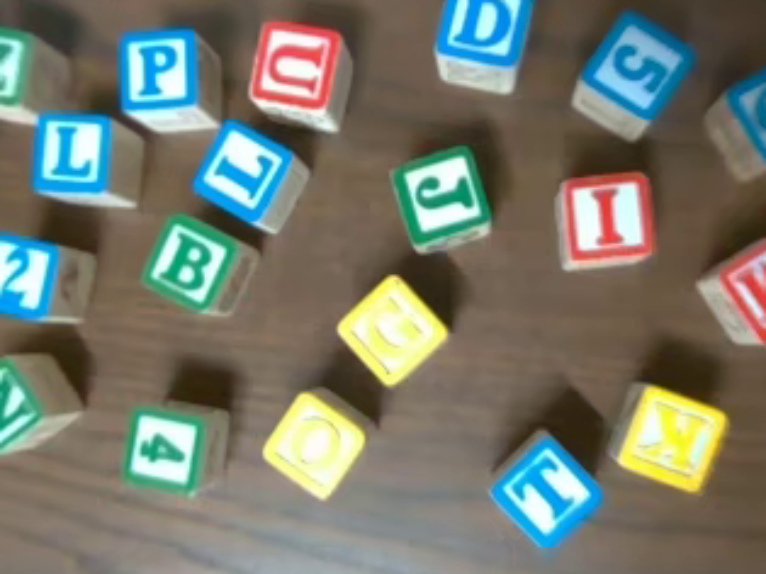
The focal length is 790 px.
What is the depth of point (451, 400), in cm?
31.7
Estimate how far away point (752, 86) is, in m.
0.273
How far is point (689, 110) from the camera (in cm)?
30.5
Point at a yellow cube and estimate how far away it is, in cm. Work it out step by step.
Pixel: (314, 446)
Opposite edges: (292, 477), (343, 403)
Size in pixels = √((343 - 292)² + (477 - 403)²) = 90 px
True size ≈ 3.3 cm
Distance = focal length · true size / size in pixels = 790 · 3.3 / 90 = 29.0 cm
